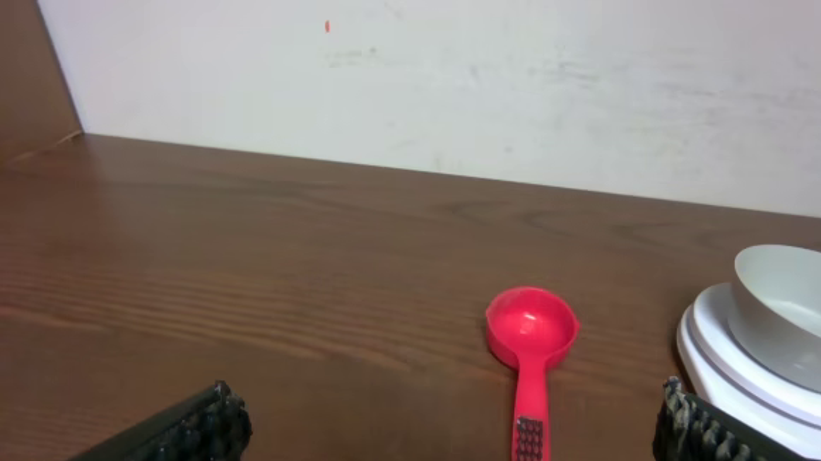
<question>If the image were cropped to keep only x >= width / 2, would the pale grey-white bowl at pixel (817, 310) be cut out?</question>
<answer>no</answer>
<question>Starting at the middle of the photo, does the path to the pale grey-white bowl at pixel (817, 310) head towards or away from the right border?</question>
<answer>towards</answer>
